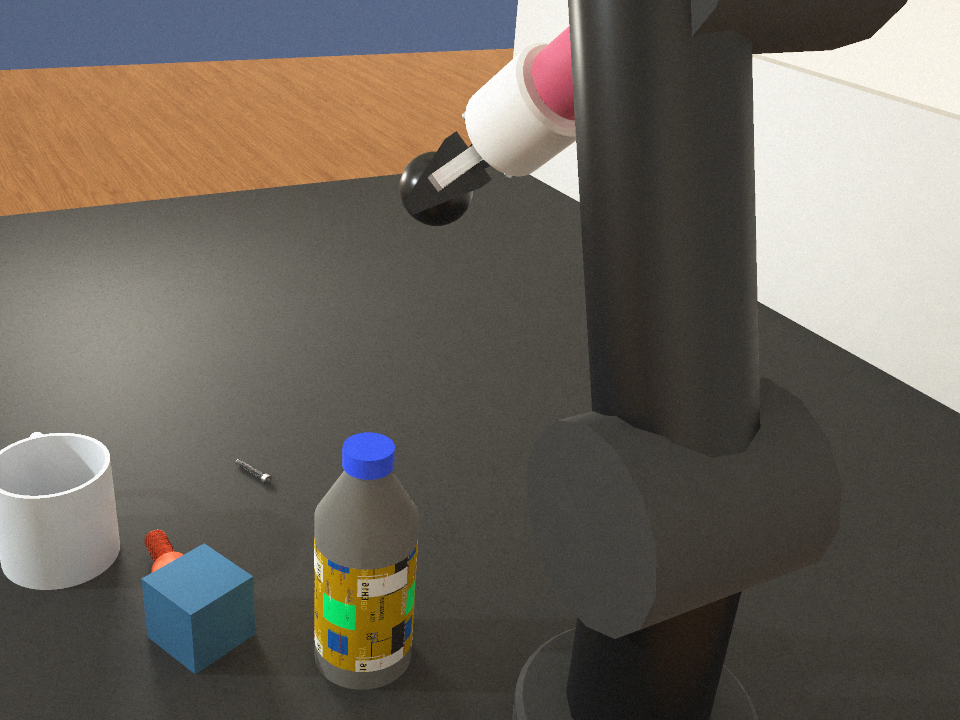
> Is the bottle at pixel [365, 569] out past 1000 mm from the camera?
No.
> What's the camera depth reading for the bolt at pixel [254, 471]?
824 mm.
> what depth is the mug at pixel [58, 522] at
671 mm.
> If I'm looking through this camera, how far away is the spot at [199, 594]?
630 mm.
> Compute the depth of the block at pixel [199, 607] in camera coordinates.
620 mm.
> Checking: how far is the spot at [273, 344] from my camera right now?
1032 mm.
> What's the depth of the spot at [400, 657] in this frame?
639 mm.
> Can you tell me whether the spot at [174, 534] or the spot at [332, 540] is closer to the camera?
The spot at [332, 540].
